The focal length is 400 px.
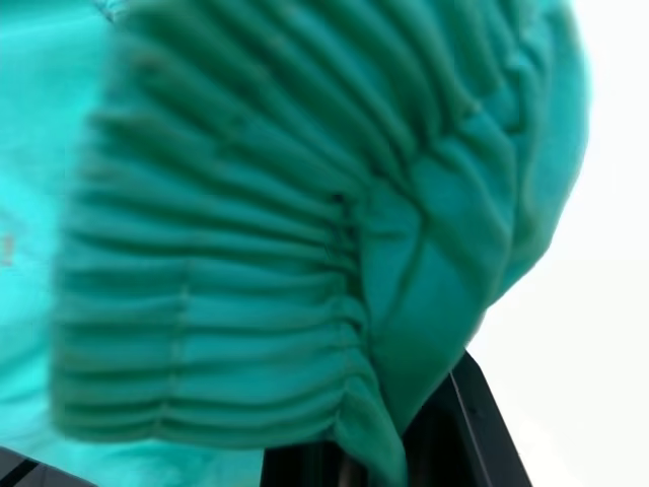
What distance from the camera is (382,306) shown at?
66 mm

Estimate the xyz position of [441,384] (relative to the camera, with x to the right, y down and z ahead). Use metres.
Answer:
(0.020, 0.023, 0.066)

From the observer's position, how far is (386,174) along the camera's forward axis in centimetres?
6.9

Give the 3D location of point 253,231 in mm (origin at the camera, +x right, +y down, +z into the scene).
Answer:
(-10, -2, 63)

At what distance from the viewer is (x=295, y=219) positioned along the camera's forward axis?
0.219 ft

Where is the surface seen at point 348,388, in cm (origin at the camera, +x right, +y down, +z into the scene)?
(0.4, 2.2, 6.2)

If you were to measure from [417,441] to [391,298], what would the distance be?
2.2 centimetres

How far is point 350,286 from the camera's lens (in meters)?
0.07

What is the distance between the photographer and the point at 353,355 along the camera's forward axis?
65 mm

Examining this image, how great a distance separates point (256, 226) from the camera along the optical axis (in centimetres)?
6.3

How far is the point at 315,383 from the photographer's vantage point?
6.5cm

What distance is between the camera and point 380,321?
66 mm

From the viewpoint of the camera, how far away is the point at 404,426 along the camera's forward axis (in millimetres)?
61
